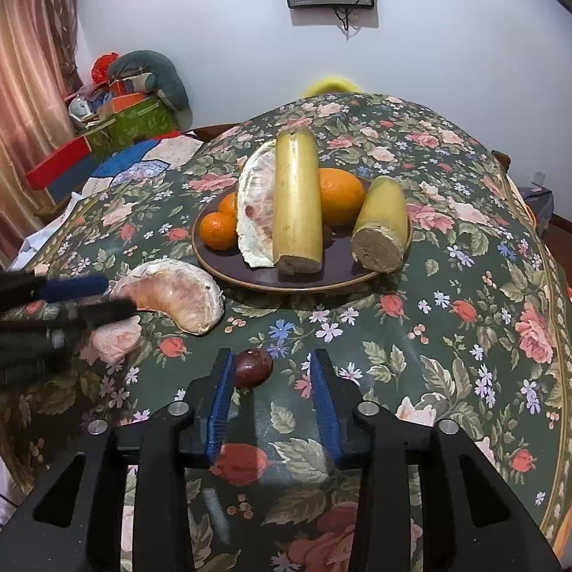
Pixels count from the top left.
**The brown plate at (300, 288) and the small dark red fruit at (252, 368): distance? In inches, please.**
2 inches

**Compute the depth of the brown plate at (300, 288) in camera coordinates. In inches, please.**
7 inches

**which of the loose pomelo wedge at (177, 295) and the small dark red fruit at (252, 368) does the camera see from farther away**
the loose pomelo wedge

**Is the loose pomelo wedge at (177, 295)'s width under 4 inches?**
yes

